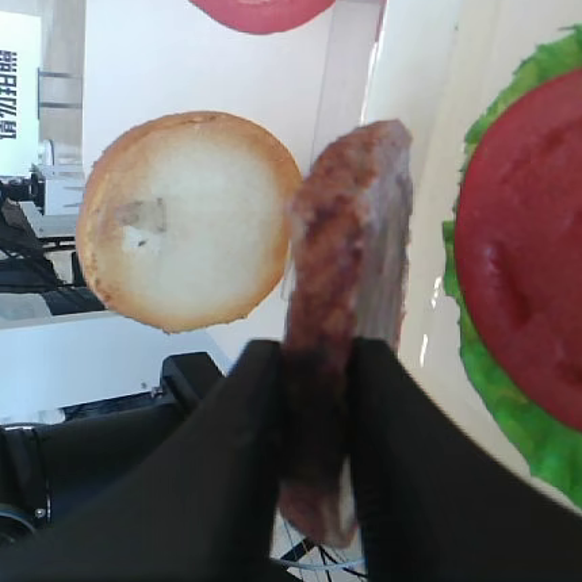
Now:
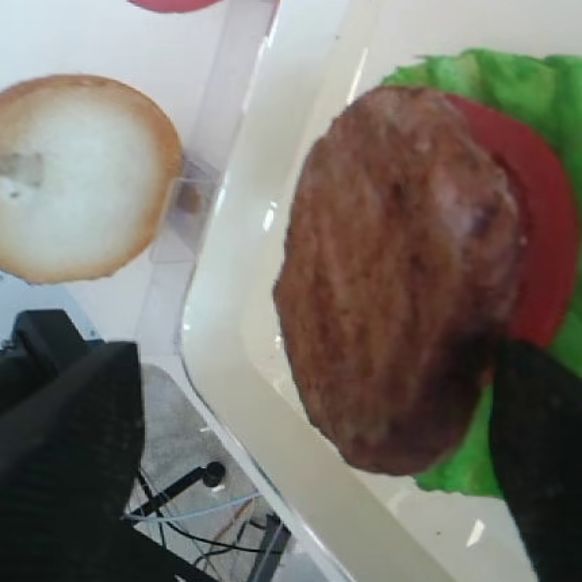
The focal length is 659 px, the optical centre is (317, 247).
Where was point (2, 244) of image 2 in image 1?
[135, 295]
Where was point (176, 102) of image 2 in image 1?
[290, 127]
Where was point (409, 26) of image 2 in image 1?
out of view
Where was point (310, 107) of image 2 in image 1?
[434, 110]
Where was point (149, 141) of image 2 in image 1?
[266, 171]
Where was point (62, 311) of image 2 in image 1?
[206, 354]
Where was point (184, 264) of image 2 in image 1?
hidden
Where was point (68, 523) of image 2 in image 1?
on the gripper
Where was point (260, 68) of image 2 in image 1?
[374, 76]
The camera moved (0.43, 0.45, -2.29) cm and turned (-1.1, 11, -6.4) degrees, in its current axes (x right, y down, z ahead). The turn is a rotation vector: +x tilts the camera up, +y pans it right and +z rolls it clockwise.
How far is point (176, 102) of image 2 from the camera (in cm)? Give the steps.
In image 1: (290, 127)
Lens distortion: small
Without the rotation = (290, 127) rotated by (1.1, -11, 6.4) degrees = (175, 101)
Shift in x = 175 - 176 = -1 px, too small to triangulate
Depth ≈ 33.7 cm
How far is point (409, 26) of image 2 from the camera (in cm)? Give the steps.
In image 1: out of view, so can't triangulate
Depth ≈ 21.9 cm
